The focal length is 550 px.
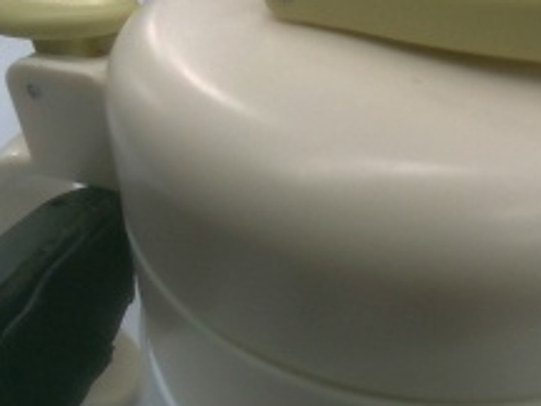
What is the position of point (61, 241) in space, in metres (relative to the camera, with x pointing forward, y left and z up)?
(0.073, 0.026, -0.005)

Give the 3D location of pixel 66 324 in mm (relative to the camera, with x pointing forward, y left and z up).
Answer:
(73, 26, -15)

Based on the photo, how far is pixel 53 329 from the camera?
0.07 metres

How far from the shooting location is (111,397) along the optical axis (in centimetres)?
15.1

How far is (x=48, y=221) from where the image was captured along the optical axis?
0.248 ft

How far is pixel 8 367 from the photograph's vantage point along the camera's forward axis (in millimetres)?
64

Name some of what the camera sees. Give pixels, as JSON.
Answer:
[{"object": "round olive knob", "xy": [61, 6]}]

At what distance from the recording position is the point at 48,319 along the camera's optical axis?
2.75 inches

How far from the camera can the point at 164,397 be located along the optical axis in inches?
6.10

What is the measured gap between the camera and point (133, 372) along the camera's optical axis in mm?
155

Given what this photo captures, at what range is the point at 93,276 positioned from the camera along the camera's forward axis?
77 millimetres
